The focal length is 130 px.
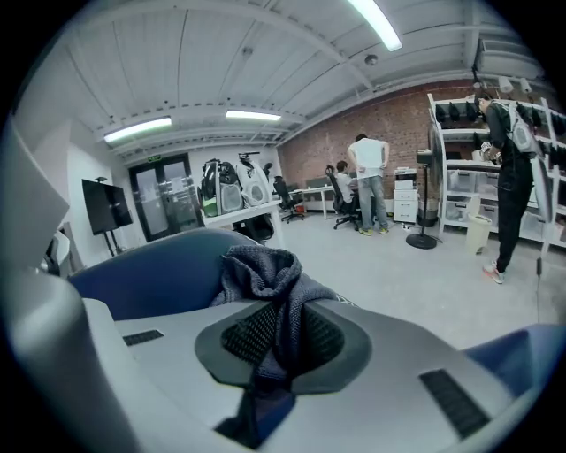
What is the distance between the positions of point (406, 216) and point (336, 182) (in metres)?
1.371

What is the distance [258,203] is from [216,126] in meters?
3.255

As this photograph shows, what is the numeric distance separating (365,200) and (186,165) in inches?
187.15

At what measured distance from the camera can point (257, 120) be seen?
308.1cm

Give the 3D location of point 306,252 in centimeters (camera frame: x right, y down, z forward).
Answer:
(28.1, 33.8, 186.5)

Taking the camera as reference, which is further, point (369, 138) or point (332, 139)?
point (332, 139)

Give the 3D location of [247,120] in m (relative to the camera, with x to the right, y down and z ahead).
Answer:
(-1.050, -2.884, 2.951)

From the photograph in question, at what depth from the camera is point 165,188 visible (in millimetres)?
3125

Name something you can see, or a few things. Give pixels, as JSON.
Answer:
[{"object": "cloth", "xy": [264, 269]}]

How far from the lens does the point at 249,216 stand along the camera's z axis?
1008 mm

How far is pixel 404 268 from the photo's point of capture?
3.433 feet

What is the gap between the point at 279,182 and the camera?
135.06 inches

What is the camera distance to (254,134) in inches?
145.66

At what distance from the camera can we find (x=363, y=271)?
48.16 inches

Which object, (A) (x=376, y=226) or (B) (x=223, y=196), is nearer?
(B) (x=223, y=196)

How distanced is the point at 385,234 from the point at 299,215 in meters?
2.542

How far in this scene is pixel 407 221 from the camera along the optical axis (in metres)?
1.863

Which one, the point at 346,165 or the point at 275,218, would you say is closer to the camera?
the point at 275,218
